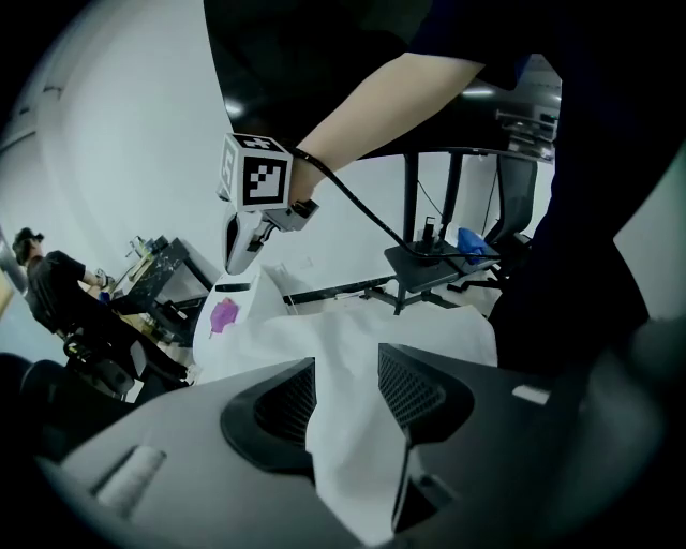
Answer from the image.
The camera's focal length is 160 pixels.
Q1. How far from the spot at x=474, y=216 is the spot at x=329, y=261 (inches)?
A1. 42.1 inches

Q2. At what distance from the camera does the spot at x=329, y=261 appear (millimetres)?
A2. It's roughly 1063 millimetres from the lens.

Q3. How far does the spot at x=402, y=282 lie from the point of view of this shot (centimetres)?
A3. It's roughly 53.9 centimetres from the lens.

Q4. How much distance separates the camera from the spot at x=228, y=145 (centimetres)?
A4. Its depth is about 12.6 centimetres.

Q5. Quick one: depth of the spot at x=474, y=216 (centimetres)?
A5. About 93.1 centimetres.

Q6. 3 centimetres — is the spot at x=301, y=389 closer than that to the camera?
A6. No

